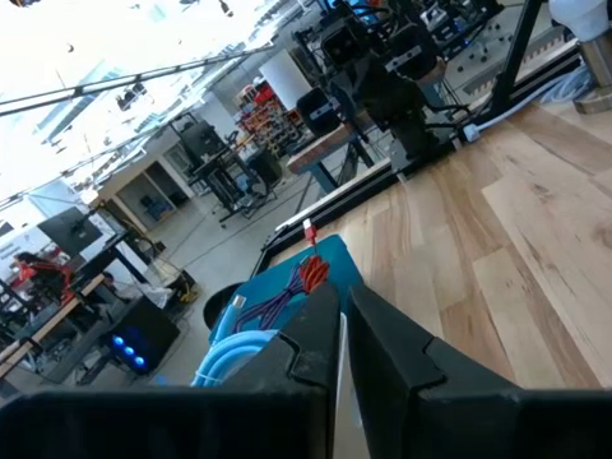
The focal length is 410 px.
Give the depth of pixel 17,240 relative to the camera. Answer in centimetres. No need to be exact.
391 centimetres.
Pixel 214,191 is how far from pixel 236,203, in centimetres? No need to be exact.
35 centimetres.
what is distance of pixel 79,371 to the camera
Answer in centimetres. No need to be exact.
337 centimetres.
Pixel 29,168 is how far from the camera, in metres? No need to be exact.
4.34 metres.
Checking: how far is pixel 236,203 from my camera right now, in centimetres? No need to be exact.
575 centimetres.
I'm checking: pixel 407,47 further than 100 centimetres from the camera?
No.
